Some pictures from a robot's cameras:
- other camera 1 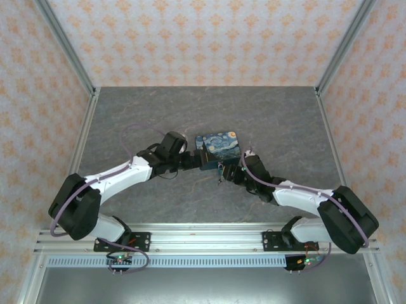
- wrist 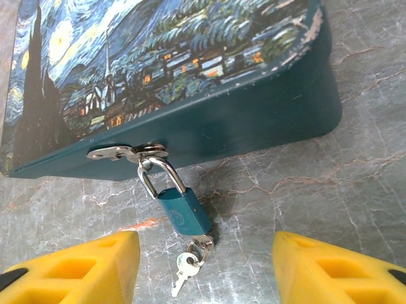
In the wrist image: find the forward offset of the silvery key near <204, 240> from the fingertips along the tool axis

The silvery key near <204, 240> is 3.5 cm ahead.

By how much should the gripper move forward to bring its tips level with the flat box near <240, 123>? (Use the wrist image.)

1.6 cm ahead.

